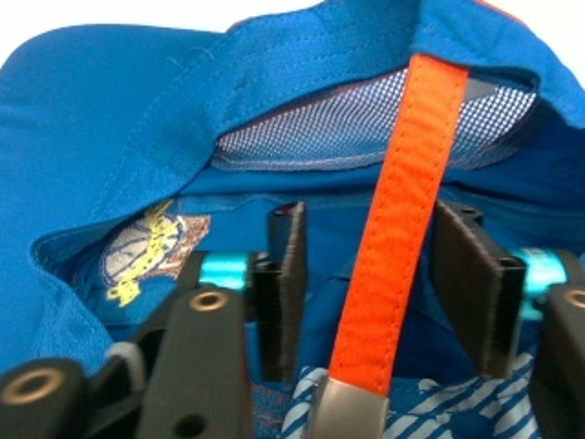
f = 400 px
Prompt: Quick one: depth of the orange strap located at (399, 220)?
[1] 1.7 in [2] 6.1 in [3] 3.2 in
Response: 3

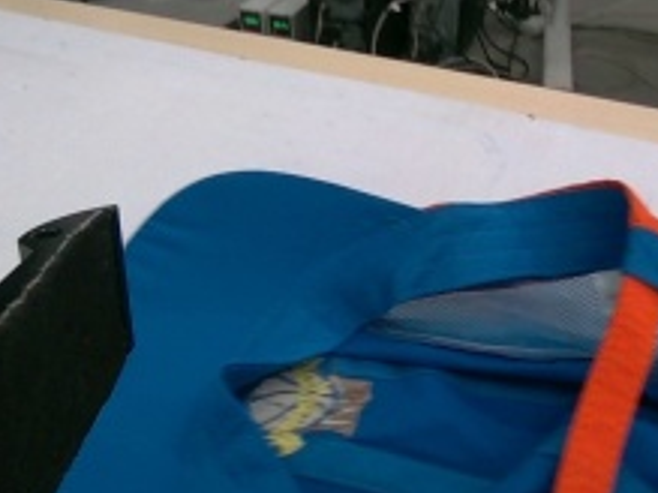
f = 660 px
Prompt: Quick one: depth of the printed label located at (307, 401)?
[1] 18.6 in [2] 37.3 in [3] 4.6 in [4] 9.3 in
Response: 4

